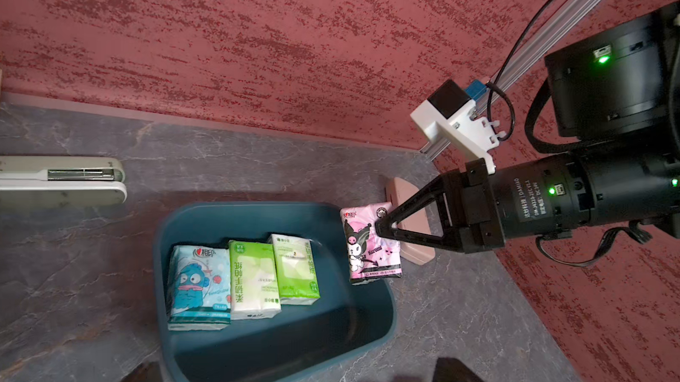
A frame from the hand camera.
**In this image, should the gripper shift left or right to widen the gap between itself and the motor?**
Left.

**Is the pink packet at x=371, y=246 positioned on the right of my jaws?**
Yes.

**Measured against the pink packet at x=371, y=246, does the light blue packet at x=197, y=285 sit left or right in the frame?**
Left.

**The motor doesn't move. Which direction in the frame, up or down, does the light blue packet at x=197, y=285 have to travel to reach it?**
Up.

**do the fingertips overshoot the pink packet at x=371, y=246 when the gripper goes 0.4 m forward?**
Yes.

